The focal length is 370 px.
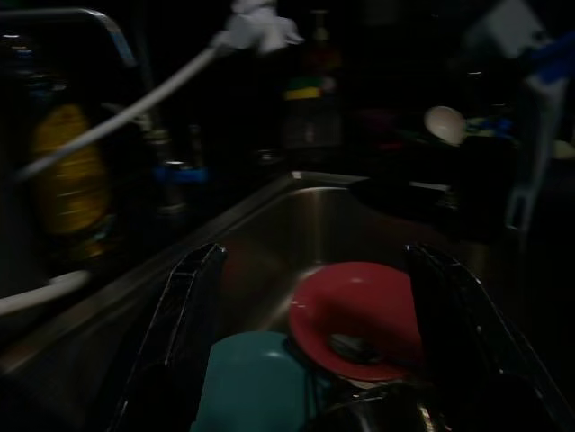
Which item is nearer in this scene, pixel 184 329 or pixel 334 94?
pixel 184 329

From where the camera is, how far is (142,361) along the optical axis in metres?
0.07

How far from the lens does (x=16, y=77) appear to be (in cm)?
32.0

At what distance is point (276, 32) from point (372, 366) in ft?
1.28

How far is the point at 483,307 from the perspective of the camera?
0.247ft

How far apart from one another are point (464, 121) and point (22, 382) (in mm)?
764

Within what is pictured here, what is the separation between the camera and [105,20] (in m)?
0.24

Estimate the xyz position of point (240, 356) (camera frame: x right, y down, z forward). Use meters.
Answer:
(-0.063, 0.190, 0.498)

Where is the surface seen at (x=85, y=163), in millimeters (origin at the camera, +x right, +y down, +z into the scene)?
(-210, -55, 380)

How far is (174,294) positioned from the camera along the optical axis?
3.13 inches

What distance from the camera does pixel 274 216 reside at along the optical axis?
0.58 meters

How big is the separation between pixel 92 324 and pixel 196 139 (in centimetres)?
23.2

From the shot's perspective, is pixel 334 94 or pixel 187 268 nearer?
pixel 187 268

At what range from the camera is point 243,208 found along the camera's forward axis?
56.0 centimetres

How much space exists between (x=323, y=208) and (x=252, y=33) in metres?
0.36

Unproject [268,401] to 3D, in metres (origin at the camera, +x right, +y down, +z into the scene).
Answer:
(-0.023, 0.223, 0.440)

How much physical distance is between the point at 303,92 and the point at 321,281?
1.229 ft

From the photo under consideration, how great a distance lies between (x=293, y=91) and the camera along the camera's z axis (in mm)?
726

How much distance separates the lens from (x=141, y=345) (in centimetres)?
6.9

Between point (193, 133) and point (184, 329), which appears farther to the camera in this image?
point (193, 133)

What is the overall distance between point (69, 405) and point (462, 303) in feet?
1.09

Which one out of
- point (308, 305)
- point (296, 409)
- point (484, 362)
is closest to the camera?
point (484, 362)

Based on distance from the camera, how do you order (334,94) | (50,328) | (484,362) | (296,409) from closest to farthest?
1. (484,362)
2. (50,328)
3. (296,409)
4. (334,94)
